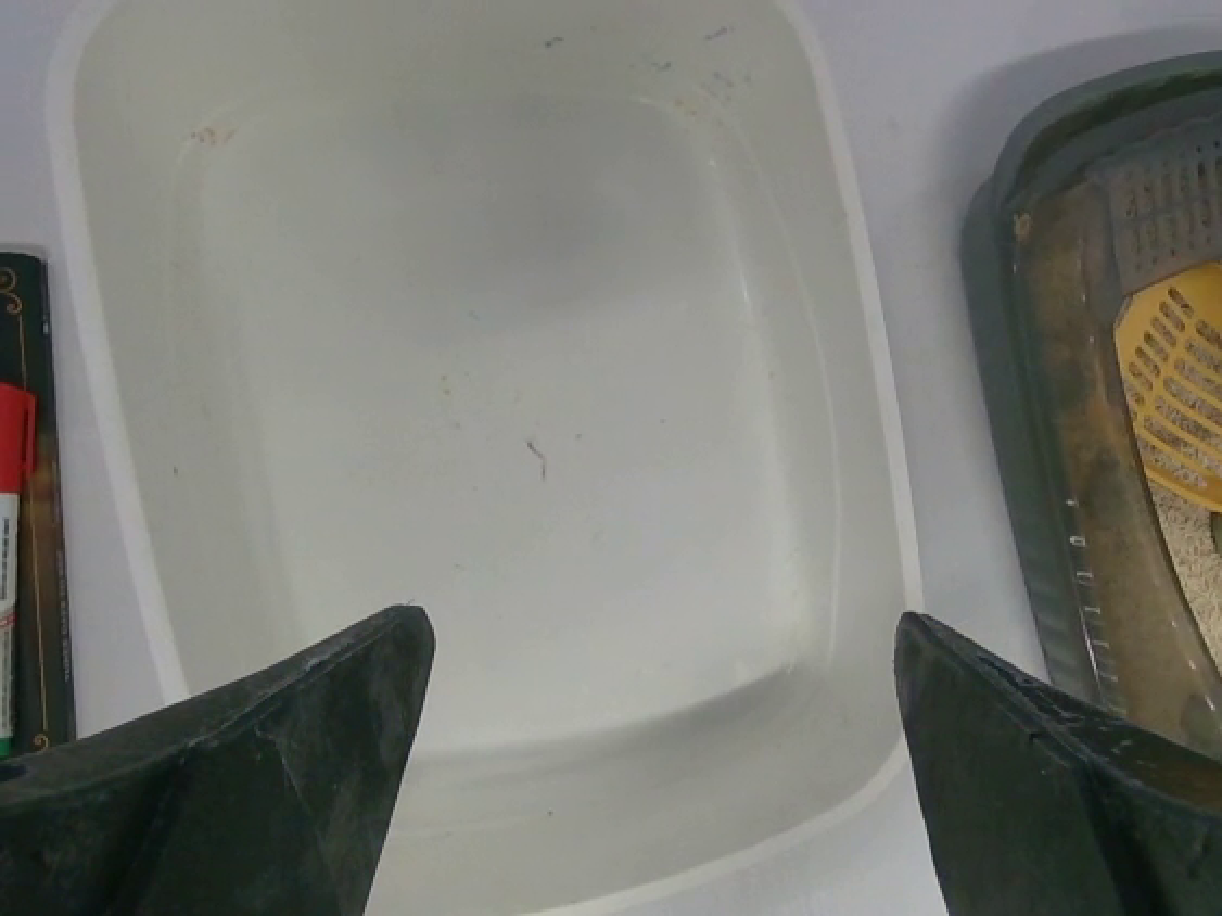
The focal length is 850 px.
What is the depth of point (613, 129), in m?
0.386
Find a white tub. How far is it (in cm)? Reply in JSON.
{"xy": [500, 435], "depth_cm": 37.8}
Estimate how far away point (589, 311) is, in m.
0.386
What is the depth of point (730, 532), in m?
0.405
